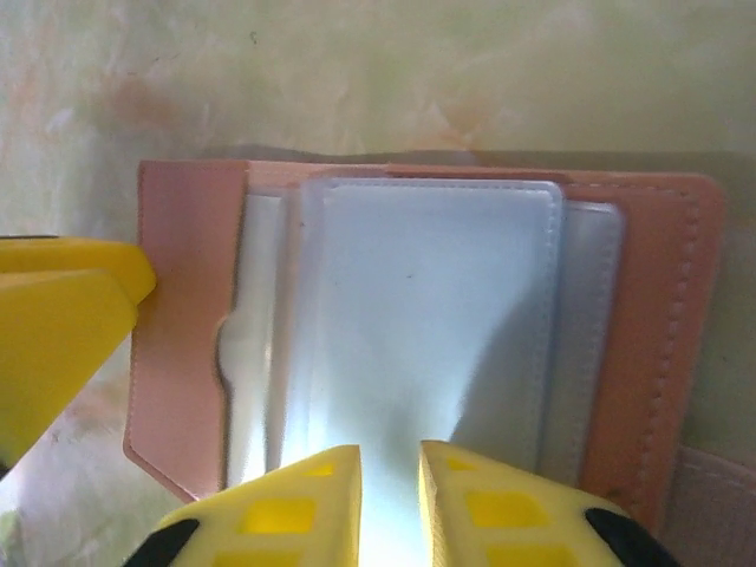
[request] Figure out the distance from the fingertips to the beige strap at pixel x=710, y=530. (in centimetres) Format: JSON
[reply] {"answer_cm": 5.4}
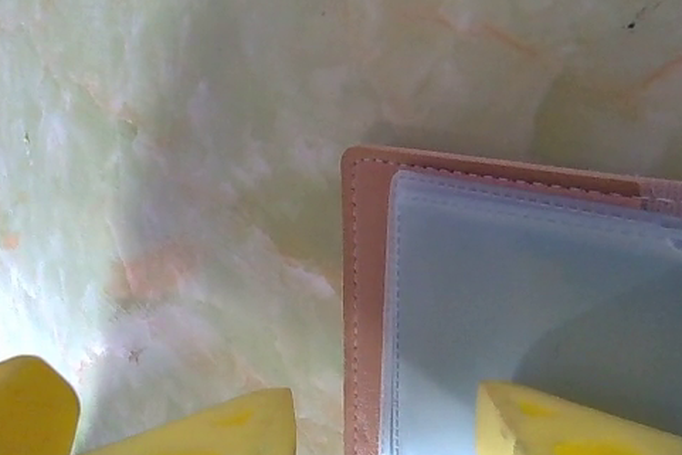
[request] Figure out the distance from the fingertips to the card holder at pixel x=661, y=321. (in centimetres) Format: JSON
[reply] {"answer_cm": 4.6}
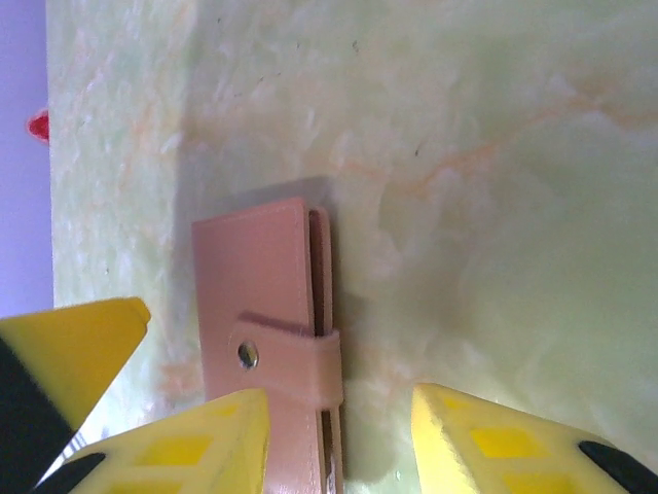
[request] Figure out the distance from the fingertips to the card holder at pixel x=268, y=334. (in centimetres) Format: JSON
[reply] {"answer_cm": 4.9}
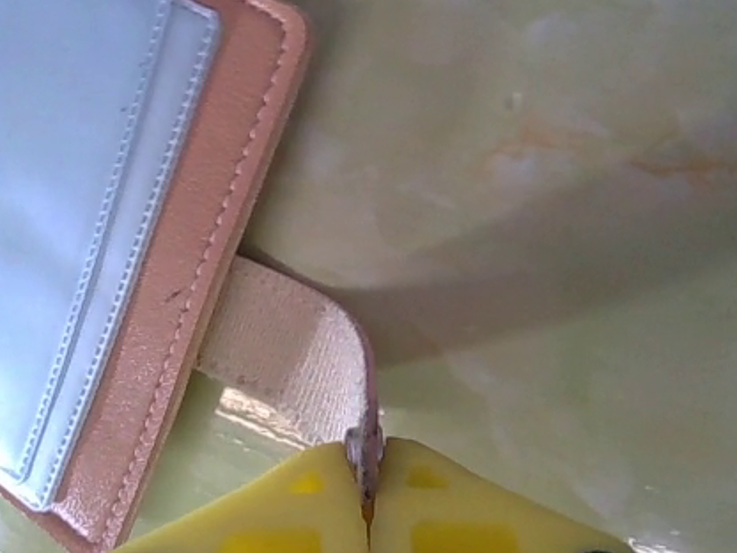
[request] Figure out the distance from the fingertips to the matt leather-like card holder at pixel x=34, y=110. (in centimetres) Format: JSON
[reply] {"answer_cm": 8.3}
